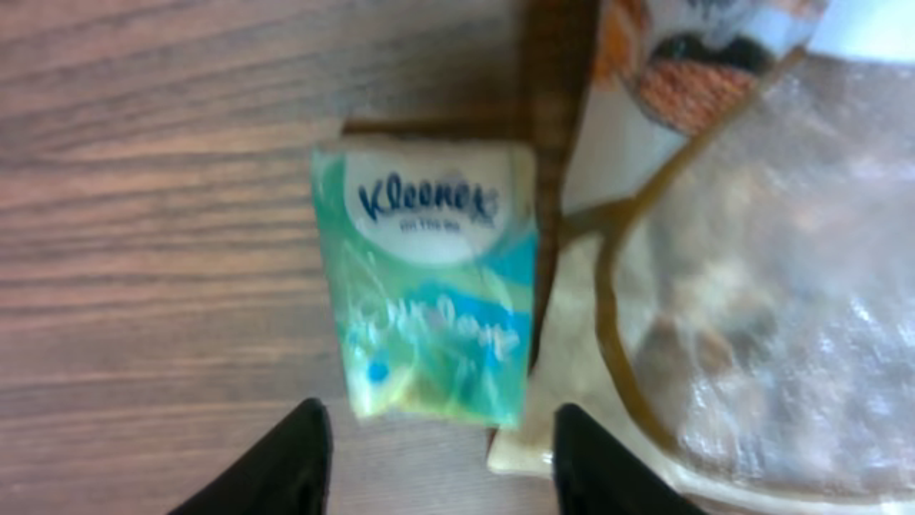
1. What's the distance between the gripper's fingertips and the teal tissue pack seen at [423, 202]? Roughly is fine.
~5 centimeters
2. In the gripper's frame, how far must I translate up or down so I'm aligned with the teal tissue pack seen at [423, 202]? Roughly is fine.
4 centimeters up
